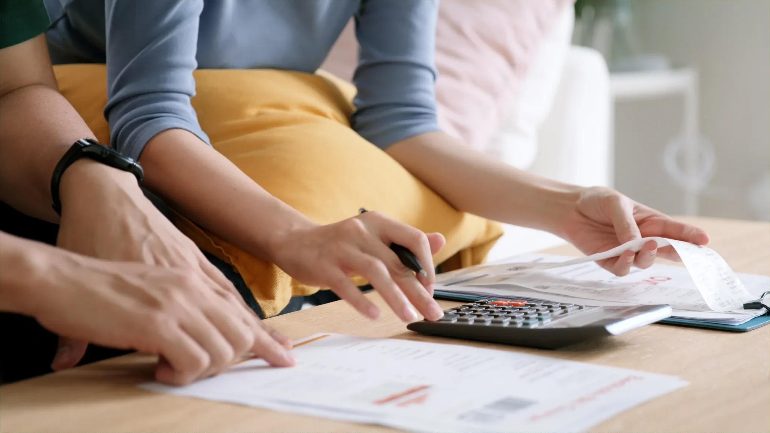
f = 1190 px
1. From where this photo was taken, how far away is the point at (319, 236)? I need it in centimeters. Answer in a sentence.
The point at (319, 236) sits 83.1 centimetres from the camera.
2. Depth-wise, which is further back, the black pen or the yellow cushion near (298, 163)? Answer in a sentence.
Looking at the black pen and the yellow cushion near (298, 163), the one further back is the yellow cushion.
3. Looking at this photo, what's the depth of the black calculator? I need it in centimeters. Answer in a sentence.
From the look of it, the black calculator is 75.9 centimetres from the camera.
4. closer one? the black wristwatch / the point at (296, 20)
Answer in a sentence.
Comparing how far the black wristwatch and the point at (296, 20) are from the camera, the nearer is the black wristwatch.
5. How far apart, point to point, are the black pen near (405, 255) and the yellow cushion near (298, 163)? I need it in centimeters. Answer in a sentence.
The black pen near (405, 255) and the yellow cushion near (298, 163) are 22.4 centimetres apart.
